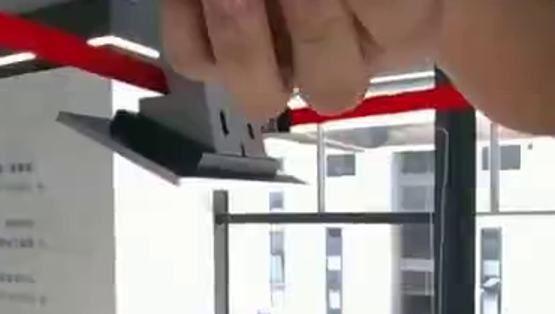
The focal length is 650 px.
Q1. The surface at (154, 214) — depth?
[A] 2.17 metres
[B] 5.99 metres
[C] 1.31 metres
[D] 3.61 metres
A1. [D] 3.61 metres

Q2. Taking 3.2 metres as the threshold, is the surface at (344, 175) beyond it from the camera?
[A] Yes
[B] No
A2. [A] Yes

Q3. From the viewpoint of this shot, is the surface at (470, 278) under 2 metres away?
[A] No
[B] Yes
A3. [A] No

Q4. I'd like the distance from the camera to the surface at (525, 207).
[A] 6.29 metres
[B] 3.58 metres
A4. [B] 3.58 metres

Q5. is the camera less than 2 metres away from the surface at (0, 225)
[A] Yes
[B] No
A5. [B] No

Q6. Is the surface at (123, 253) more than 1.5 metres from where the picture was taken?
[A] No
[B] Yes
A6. [B] Yes

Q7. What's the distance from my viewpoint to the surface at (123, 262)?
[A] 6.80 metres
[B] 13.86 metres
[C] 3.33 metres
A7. [C] 3.33 metres

